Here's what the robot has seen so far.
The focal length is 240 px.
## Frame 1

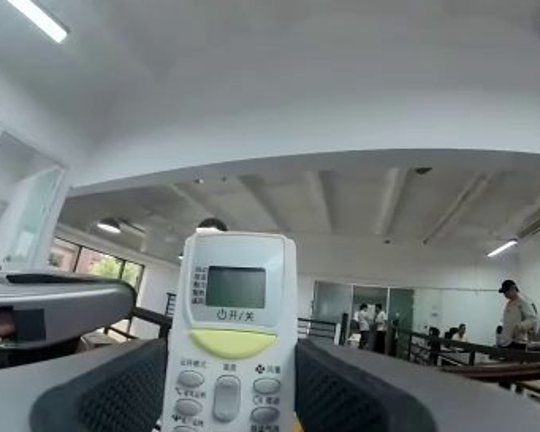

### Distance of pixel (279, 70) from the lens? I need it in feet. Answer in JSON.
{"estimate_ft": 6.2}

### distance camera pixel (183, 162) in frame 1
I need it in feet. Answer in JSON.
{"estimate_ft": 5.9}

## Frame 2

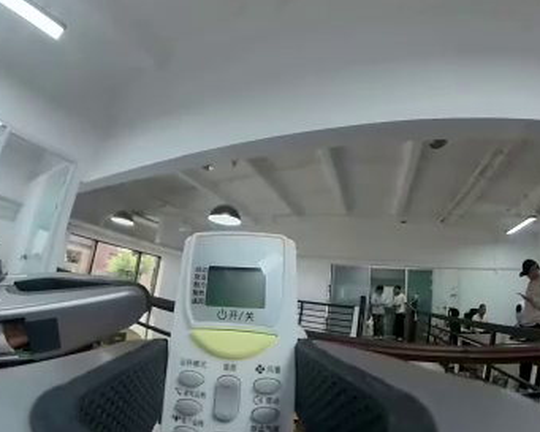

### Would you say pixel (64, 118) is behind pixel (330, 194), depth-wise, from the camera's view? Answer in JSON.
{"estimate": false}

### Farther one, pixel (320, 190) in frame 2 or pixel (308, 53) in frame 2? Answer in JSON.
{"estimate": "pixel (320, 190) in frame 2"}

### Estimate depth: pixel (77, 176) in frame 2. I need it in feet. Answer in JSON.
{"estimate_ft": 7.7}

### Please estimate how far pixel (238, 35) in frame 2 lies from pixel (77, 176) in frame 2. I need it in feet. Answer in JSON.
{"estimate_ft": 8.1}

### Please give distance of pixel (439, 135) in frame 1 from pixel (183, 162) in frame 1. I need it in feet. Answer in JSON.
{"estimate_ft": 5.8}

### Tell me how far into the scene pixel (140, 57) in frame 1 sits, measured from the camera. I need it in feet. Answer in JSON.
{"estimate_ft": 7.5}

